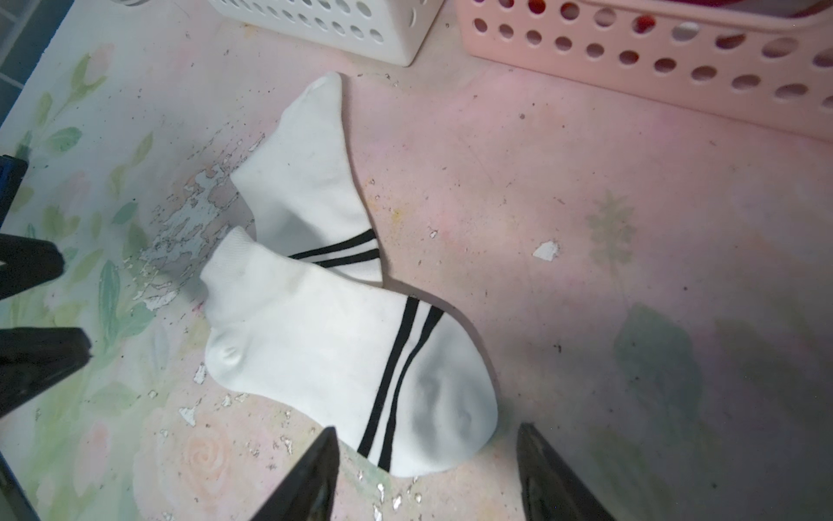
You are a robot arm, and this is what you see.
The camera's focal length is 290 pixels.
[request] If this photo were flipped left to right, which half would the part of the pink basket at column 733, row 64 appear in, right or left?
[reply] left
[request] If the pink basket at column 733, row 64 were slid sideways to the nearer side edge of the photo, which edge would it reach, left or right?
[reply] right
